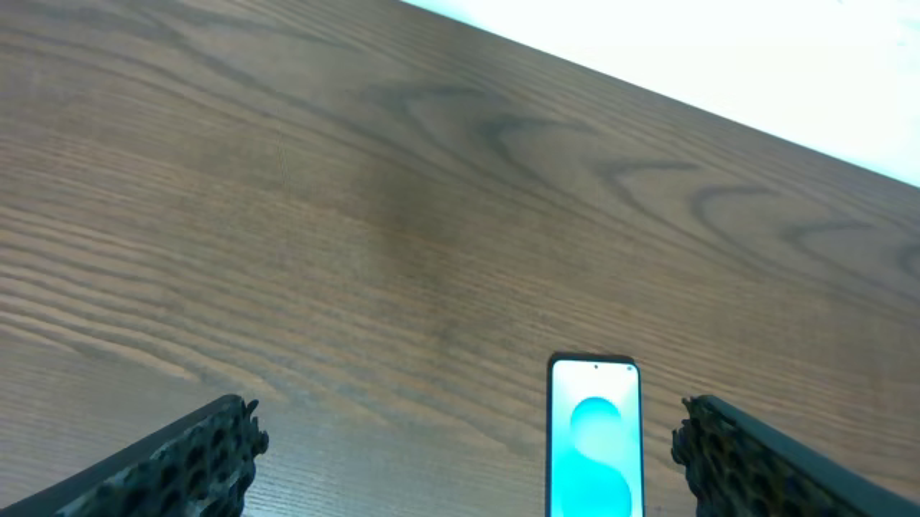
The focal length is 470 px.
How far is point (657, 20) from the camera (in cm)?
38.5
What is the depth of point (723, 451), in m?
0.08
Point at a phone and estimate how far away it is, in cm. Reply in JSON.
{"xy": [595, 476], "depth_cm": 34.6}
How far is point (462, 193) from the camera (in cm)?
38.6
